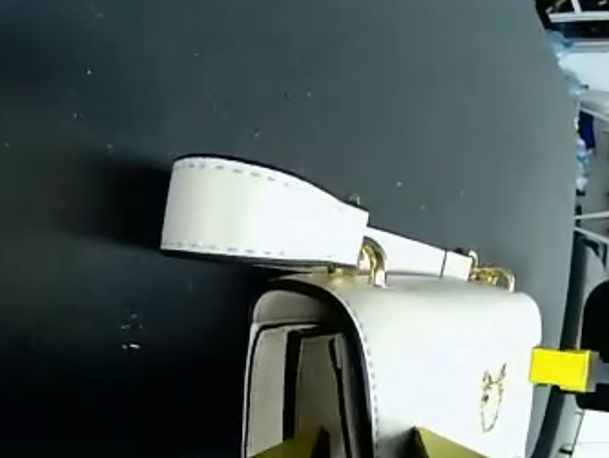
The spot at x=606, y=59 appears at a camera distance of 279.0 centimeters.
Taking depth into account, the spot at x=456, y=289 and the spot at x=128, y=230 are 14.5 centimeters apart.
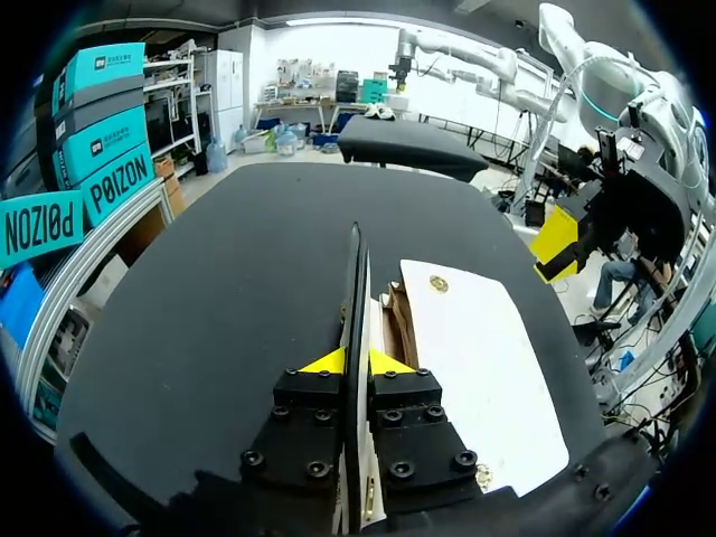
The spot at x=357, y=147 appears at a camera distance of 93.4 centimeters.
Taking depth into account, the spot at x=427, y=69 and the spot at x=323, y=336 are 225.2 centimeters apart.
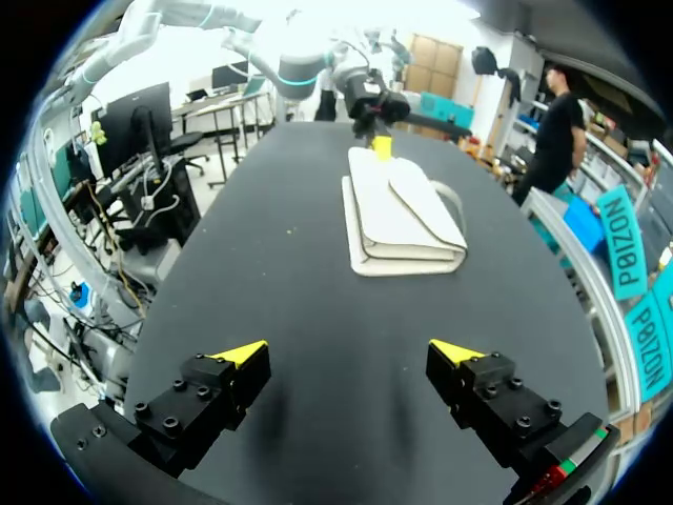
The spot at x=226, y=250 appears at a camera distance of 24.6 centimeters.
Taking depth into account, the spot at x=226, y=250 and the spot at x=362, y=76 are 37.8 centimeters apart.
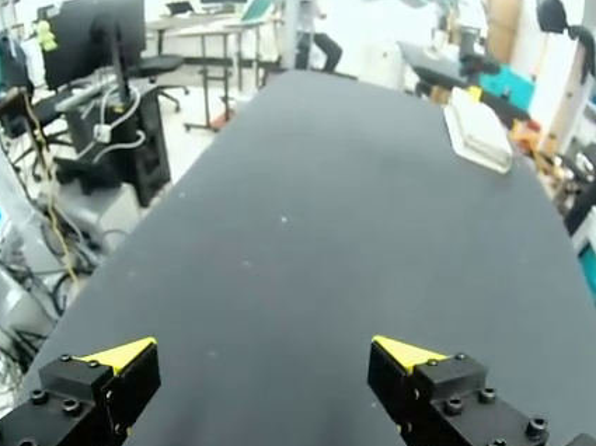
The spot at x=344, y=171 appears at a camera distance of 41.3 centimeters.
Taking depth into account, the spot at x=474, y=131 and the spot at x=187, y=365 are 62.5 centimeters apart.
